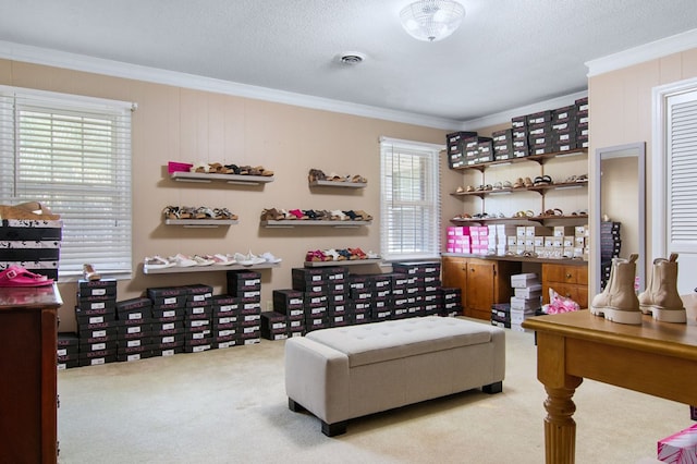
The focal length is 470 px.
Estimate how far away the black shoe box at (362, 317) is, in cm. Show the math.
Endpoints: (350, 318), (371, 317)
Physical size: about 25.3 cm
Size in pixels = sqrt((371 - 350)^2 + (318 - 317)^2) = 21 px
Depth = focal length * physical size / size in pixels = 470 * 25.3 / 21 = 566.2 cm
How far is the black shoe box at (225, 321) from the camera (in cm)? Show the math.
Endpoints: (212, 322), (238, 322)
Physical size: about 26.3 cm
Size in pixels = 238 - 212 = 26 px
Depth = focal length * physical size / size in pixels = 470 * 26.3 / 26 = 475.4 cm
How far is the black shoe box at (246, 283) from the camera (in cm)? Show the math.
Endpoints: (226, 283), (261, 283)
Physical size: about 35.9 cm
Size in pixels = 261 - 226 = 35 px
Depth = focal length * physical size / size in pixels = 470 * 35.9 / 35 = 482.1 cm
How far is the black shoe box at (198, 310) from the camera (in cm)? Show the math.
Endpoints: (185, 311), (212, 309)
Physical size: about 26.2 cm
Size in pixels = sqrt((212 - 185)^2 + (311 - 309)^2) = 27 px
Depth = focal length * physical size / size in pixels = 470 * 26.2 / 27 = 456.1 cm
